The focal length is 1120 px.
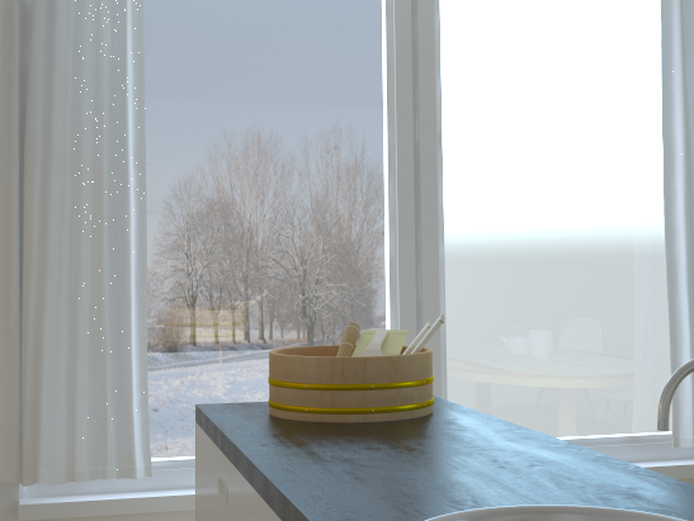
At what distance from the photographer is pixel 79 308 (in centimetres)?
359

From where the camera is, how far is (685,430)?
4146mm

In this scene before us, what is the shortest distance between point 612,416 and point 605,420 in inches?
1.1

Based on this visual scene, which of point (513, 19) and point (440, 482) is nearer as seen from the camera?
point (440, 482)

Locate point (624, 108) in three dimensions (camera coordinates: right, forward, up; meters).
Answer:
(1.07, 4.29, 0.59)

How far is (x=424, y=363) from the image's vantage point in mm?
2521

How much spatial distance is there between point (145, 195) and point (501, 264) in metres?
1.33

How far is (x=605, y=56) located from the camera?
14.0 ft

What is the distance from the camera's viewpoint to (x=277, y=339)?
396 cm

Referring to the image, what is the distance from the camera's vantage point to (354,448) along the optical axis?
2.09 m

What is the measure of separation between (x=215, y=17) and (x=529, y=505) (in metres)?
2.71

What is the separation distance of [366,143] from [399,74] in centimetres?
28

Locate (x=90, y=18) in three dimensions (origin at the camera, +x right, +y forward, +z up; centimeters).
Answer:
(-84, 364, 80)

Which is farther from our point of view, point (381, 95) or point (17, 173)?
point (381, 95)

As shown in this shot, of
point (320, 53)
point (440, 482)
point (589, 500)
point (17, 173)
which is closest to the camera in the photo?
point (589, 500)

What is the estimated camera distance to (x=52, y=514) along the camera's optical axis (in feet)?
11.9

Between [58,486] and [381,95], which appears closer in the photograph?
[58,486]

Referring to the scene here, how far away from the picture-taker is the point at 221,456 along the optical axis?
232 centimetres

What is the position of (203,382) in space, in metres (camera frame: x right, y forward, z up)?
(-0.49, 3.89, -0.41)

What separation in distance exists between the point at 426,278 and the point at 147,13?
4.47ft

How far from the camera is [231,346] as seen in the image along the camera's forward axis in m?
3.92

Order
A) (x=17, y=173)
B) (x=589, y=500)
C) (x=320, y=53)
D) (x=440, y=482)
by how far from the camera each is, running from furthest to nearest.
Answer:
(x=320, y=53) → (x=17, y=173) → (x=440, y=482) → (x=589, y=500)

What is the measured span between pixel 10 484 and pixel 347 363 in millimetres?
1697
